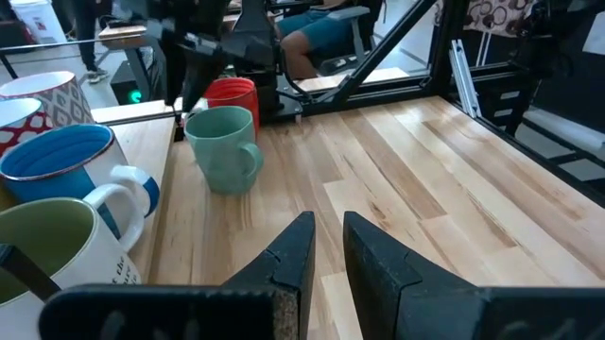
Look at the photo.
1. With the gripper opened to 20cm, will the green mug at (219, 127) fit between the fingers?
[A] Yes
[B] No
A
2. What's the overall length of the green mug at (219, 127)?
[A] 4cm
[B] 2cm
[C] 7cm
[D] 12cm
D
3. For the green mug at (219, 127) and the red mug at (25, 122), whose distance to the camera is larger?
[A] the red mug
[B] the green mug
B
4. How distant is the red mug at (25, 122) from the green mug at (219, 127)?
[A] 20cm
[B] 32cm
A
